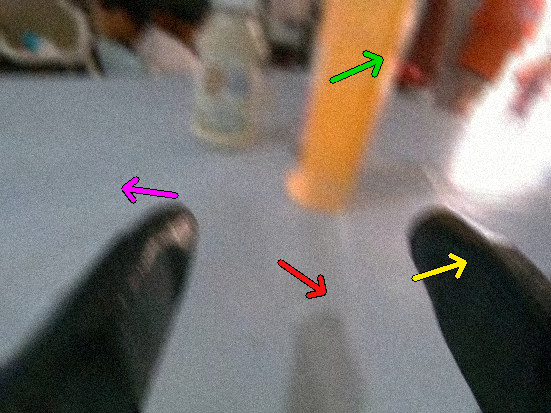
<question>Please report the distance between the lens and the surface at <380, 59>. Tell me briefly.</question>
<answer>Roughly 209 mm from the viewpoint.</answer>
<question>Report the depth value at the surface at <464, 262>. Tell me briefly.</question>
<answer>Roughly 78 mm.</answer>
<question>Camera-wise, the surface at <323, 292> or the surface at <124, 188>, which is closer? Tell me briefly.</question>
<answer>The surface at <323, 292>, by the look of it.</answer>
